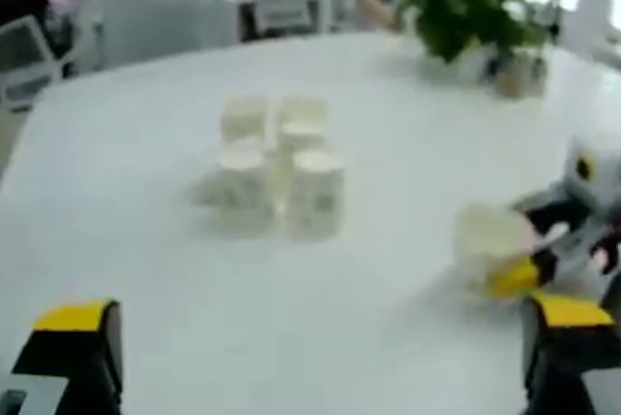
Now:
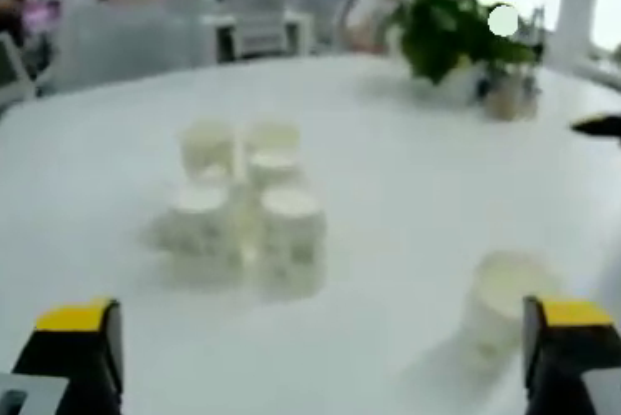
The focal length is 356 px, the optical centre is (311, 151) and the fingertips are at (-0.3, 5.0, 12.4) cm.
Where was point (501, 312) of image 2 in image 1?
[492, 254]
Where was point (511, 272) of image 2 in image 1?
[506, 223]
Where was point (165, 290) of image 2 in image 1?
[209, 239]
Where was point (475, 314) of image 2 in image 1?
[468, 255]
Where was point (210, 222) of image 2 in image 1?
[253, 178]
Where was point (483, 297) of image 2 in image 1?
[476, 242]
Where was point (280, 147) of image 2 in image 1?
[308, 118]
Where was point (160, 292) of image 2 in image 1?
[204, 241]
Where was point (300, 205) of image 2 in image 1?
[325, 162]
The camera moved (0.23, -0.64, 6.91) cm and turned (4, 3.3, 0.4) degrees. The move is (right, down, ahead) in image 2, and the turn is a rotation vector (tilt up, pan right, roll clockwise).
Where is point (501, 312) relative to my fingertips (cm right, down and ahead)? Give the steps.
Match in image 1: (492, 254)
Lens distortion: too large to triangulate
Depth by eye ~ 18.6 cm
Right of the camera ~ 12.1 cm
Down from the camera ~ 10.2 cm
Offset = (right, down, depth) - fingertips = (12.1, 10.2, 18.6) - (-0.3, 5.0, 12.4) = (12.4, 5.2, 6.2) cm
Would closing now pinch that exact spot? no
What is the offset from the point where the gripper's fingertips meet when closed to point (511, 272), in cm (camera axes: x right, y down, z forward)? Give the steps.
Match in image 1: (506, 223)
Lens distortion: too large to triangulate
Depth by eye ~ 21.1 cm
Right of the camera ~ 14.1 cm
Down from the camera ~ 8.5 cm
Offset = (right, down, depth) - fingertips = (14.1, 8.5, 21.1) - (-0.3, 5.0, 12.4) = (14.4, 3.5, 8.7) cm
Would closing now pinch that exact spot? no
